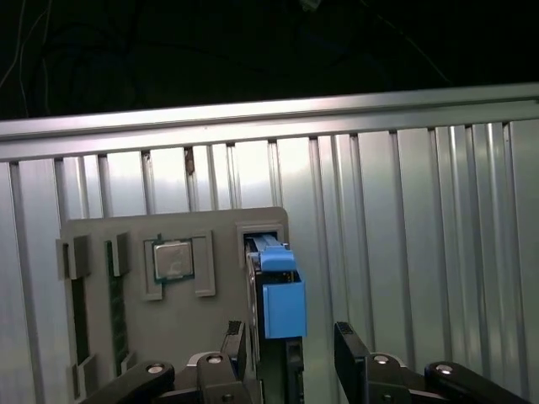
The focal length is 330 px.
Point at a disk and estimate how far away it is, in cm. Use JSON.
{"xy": [282, 307], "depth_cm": 15.9}
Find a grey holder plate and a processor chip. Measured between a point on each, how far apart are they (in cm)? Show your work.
Grey holder plate: pixel (220, 316), depth ≈ 30.8 cm
Processor chip: pixel (173, 260), depth ≈ 29.6 cm
Offset across the image ≈ 6.7 cm
Depth offset = 30.8 − 29.6 = 1.2 cm
Straight-line distance = √(offset across the image² + depth offset²) = √(6.7² + 1.2²) = 6.8 cm
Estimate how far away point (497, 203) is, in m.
0.33
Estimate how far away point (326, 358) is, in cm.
32.5
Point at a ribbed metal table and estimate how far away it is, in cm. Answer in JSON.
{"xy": [404, 253], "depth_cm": 32.8}
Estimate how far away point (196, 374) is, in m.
0.10
